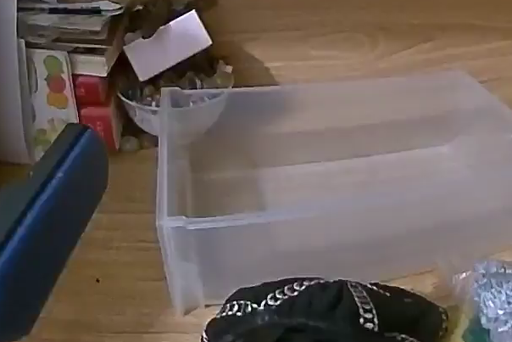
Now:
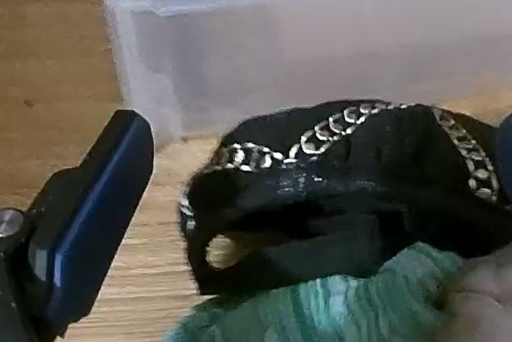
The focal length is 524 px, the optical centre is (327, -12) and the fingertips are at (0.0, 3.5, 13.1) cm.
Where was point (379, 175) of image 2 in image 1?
[310, 316]
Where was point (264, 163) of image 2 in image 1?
[247, 310]
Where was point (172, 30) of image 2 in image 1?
[197, 237]
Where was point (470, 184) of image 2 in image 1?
[360, 321]
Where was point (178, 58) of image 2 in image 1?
[201, 252]
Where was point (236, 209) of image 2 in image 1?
[231, 335]
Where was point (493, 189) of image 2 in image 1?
[375, 323]
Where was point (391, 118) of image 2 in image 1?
[319, 287]
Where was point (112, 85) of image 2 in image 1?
[158, 269]
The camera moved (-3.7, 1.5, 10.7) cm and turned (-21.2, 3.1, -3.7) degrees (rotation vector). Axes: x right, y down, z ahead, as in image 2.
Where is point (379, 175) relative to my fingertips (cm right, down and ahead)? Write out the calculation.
Same point in image 1: (310, 316)
Lens distortion: too large to triangulate
Estimated depth ≈ 11.0 cm
Right of the camera ≈ 1.1 cm
Down from the camera ≈ 4.1 cm
From the fingertips = (right, down, depth) - fingertips = (1.1, 4.1, 11.0) - (0.0, 3.5, 13.1) = (1.1, 0.6, -2.1) cm
Is that point where the fingertips would close? yes
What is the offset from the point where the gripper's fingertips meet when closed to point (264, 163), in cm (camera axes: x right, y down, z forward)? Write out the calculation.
Same point in image 1: (247, 310)
Lens distortion: too large to triangulate
Estimated depth ≈ 11.4 cm
Right of the camera ≈ -1.4 cm
Down from the camera ≈ 4.0 cm
From the fingertips = (right, down, depth) - fingertips = (-1.4, 4.0, 11.4) - (0.0, 3.5, 13.1) = (-1.4, 0.5, -1.7) cm
Is that point where the fingertips would close? yes
